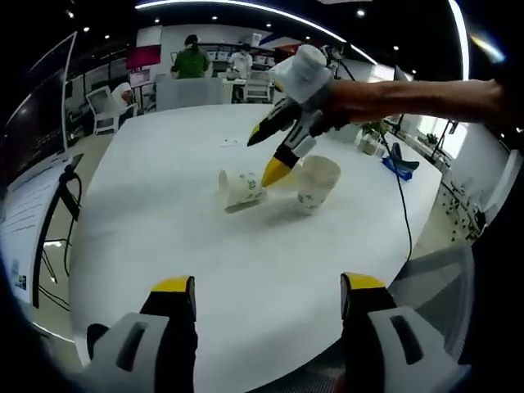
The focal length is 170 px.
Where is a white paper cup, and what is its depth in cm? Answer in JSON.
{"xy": [239, 188], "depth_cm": 31.0}
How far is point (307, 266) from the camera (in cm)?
27.5
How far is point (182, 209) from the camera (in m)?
0.323
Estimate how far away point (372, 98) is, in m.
0.184
